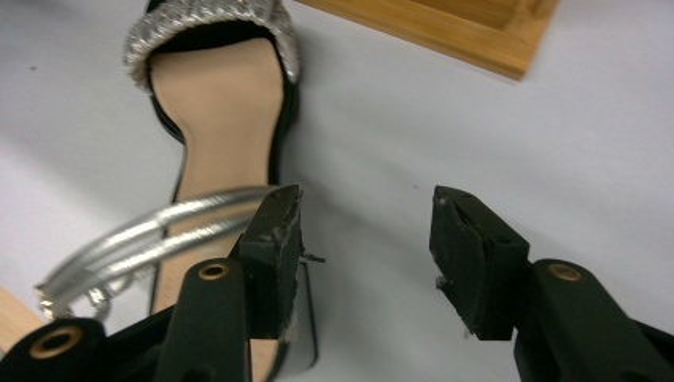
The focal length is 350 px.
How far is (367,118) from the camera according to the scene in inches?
7.74

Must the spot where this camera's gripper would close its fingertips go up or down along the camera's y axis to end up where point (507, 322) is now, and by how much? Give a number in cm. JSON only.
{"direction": "down", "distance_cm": 2.2}

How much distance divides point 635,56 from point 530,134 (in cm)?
7.5

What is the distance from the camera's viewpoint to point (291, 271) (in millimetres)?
82

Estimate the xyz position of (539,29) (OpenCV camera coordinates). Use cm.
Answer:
(11.3, -8.9, 19.0)

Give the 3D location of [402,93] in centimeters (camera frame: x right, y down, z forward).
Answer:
(3.8, -5.6, 19.9)

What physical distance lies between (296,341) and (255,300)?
106 millimetres

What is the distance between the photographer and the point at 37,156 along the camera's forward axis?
0.217 m

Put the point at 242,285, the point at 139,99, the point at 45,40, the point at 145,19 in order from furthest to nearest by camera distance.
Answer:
the point at 45,40, the point at 139,99, the point at 145,19, the point at 242,285

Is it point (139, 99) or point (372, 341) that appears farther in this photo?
point (139, 99)

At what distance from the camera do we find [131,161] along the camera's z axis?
0.207 m

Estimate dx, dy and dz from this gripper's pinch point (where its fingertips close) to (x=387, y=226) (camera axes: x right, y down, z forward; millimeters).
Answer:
(17, 12, 65)

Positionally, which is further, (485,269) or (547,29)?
(547,29)

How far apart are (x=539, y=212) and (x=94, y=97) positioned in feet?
0.904

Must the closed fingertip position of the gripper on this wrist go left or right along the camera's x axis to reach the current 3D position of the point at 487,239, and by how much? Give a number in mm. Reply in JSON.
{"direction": "right", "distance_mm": 23}

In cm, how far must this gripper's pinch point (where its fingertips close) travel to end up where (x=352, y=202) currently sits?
7.1

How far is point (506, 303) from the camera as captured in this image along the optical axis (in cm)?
7.2

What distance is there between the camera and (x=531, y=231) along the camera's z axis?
168 millimetres

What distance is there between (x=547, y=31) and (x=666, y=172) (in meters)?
0.098

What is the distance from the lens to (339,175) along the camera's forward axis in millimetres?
189

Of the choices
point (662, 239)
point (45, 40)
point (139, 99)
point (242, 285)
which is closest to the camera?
point (242, 285)

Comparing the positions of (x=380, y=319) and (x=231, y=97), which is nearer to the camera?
(x=380, y=319)

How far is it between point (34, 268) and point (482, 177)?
251 mm

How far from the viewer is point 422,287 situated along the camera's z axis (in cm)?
16.7

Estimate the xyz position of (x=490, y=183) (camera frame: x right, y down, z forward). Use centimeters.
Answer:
(7.9, -0.3, 17.7)

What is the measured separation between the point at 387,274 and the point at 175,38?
18.5cm

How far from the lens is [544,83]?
190 mm
